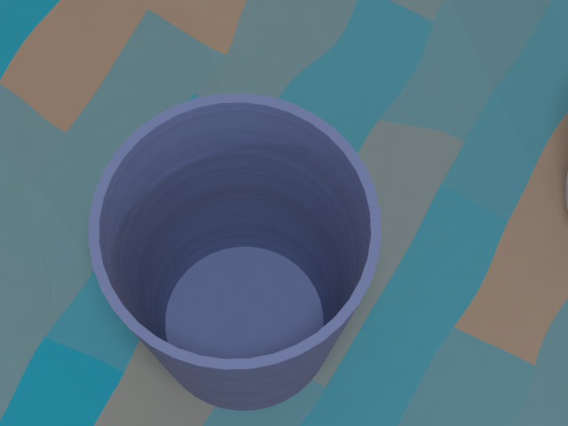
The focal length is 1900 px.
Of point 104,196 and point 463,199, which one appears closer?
point 104,196

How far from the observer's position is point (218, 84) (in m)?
0.652

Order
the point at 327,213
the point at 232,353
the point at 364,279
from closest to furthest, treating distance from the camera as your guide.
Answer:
1. the point at 364,279
2. the point at 327,213
3. the point at 232,353

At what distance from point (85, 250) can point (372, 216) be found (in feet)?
0.442

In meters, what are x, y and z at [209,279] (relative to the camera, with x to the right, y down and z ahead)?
(-0.025, 0.022, 0.624)

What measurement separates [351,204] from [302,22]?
12.5 cm

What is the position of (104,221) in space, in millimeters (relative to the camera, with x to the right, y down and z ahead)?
(-51, 2, 538)

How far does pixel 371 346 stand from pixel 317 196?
68 mm

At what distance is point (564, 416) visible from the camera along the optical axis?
0.611m

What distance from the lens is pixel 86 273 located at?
629 mm

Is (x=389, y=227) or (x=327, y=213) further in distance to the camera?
(x=389, y=227)

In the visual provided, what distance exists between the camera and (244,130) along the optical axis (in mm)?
559

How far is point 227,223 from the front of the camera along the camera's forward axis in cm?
61.1

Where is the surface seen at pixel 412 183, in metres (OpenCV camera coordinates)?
(0.043, -0.010, 0.639)

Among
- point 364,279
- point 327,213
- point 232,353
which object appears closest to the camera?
point 364,279

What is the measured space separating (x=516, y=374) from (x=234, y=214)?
10.6cm

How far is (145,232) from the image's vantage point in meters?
0.579

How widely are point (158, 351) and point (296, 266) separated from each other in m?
0.110

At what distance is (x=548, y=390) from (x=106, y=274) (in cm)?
16.5

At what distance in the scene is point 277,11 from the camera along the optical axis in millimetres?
661

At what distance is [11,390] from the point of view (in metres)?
0.616

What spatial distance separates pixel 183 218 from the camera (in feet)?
1.956

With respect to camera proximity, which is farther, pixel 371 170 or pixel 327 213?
pixel 371 170
